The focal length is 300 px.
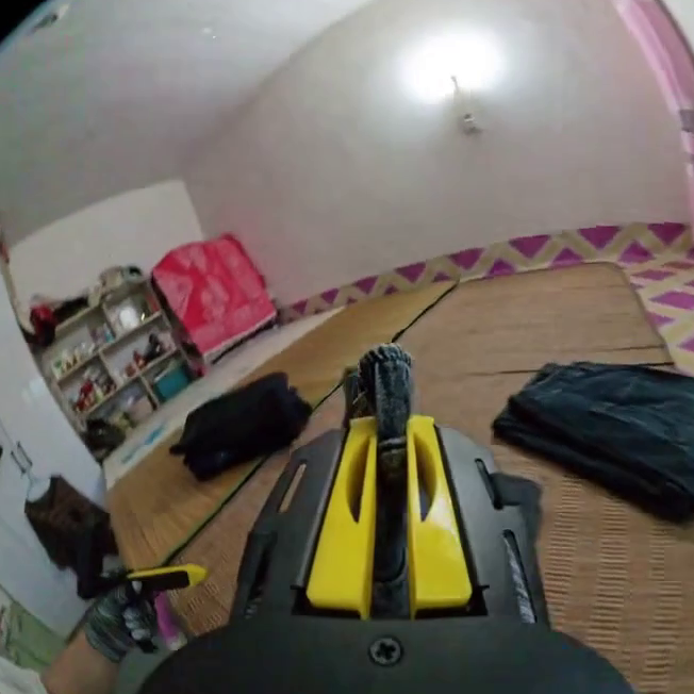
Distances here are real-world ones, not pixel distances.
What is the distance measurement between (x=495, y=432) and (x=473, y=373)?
28.6 centimetres

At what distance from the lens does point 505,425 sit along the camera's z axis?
478mm

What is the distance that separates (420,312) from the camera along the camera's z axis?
4.996 feet

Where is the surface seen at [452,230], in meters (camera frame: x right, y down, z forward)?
(0.686, -0.821, 1.935)

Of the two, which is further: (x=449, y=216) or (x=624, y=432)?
(x=449, y=216)

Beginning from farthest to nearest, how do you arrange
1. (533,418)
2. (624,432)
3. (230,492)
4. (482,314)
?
(482,314), (230,492), (533,418), (624,432)

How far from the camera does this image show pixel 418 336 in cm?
119.8

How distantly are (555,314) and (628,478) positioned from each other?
2.663 ft

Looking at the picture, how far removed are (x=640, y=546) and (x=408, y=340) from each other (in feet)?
3.47

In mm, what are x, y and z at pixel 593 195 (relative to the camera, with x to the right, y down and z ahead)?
(1350, -991, 1294)

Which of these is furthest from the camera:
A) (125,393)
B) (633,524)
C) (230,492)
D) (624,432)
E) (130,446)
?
(125,393)

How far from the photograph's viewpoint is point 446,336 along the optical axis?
109.8cm

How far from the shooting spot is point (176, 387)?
2806mm

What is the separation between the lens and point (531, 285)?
4.346 feet

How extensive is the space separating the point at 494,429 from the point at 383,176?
2.10 m

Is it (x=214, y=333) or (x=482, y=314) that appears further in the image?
(x=214, y=333)

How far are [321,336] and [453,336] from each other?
98.2 centimetres

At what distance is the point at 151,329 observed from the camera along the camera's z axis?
9.156 feet

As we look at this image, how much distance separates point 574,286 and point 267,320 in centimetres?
278.4

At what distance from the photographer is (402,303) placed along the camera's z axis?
1863 millimetres

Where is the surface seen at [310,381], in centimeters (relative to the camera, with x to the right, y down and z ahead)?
(-14.7, 13.3, 119.6)

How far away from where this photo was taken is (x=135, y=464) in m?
1.30
